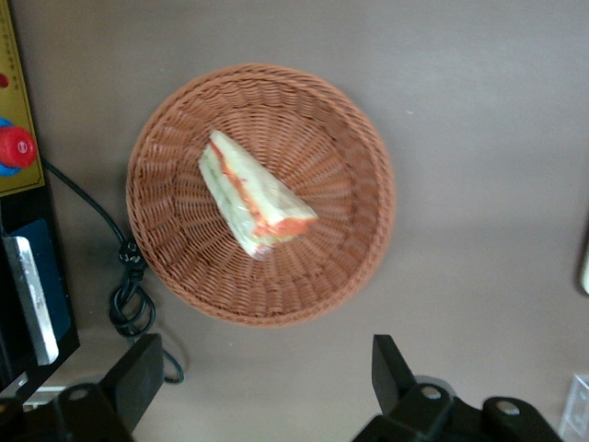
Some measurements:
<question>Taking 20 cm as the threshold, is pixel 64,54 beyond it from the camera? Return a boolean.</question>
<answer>true</answer>
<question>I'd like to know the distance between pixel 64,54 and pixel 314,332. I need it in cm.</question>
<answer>45.4 cm</answer>
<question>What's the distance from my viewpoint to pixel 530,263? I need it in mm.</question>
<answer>460 mm</answer>
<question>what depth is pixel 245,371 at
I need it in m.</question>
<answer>0.516 m</answer>
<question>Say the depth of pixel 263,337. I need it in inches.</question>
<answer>19.6 in</answer>
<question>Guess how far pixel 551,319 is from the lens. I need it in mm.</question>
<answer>484 mm</answer>
